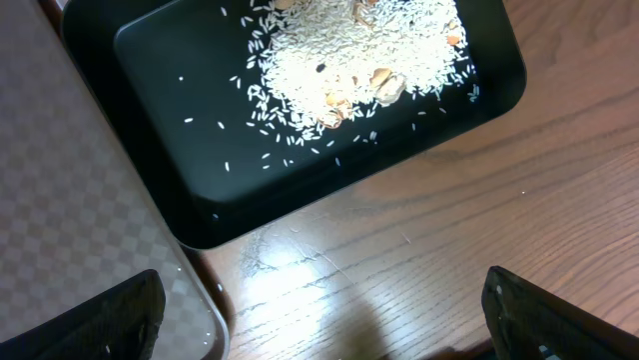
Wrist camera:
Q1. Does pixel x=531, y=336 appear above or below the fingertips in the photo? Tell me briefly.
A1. In the photo, pixel x=531, y=336 is below the fingertips.

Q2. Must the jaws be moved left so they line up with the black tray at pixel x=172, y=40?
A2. Yes.

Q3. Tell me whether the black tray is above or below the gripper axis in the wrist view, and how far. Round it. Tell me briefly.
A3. 0.06m up relative to the gripper axis.

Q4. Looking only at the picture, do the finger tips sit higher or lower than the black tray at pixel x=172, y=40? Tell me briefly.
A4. In the picture, the finger tips appear lower than the black tray at pixel x=172, y=40.

